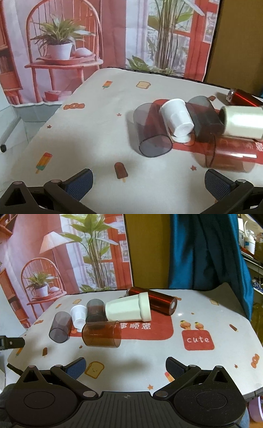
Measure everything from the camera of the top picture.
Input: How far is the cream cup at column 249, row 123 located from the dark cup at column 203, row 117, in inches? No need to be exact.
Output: around 4 inches
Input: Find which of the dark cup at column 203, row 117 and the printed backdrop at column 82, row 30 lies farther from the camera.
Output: the printed backdrop
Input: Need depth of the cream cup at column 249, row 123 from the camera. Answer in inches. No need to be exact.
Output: around 13 inches
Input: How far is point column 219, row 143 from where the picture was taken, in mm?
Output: around 273 millimetres
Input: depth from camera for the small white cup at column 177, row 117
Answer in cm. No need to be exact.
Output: around 35 centimetres
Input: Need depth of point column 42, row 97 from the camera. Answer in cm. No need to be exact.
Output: around 94 centimetres
